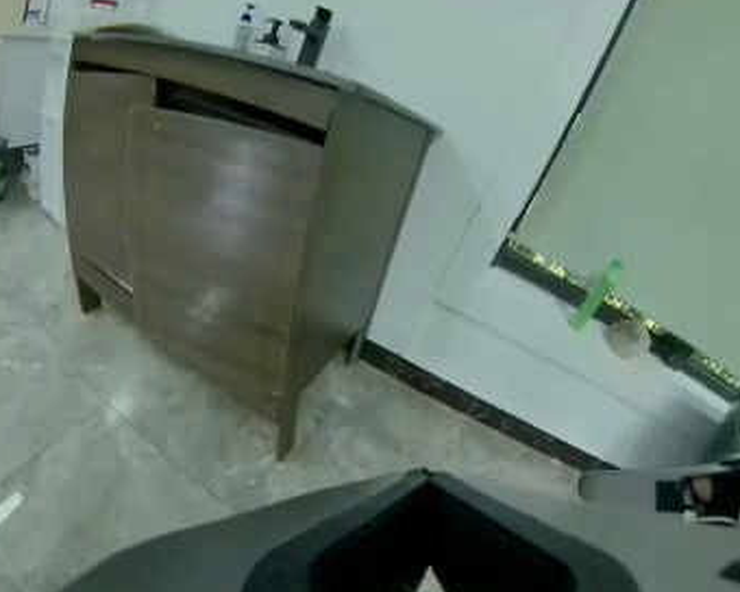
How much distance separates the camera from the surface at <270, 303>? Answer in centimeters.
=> 53.7 cm
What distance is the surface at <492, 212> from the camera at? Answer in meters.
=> 0.793 m
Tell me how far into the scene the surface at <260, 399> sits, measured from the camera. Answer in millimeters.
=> 657 mm
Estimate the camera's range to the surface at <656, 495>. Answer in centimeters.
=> 12.8 cm
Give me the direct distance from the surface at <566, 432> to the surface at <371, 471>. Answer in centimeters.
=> 66.7 cm
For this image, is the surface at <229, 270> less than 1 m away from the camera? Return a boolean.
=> true
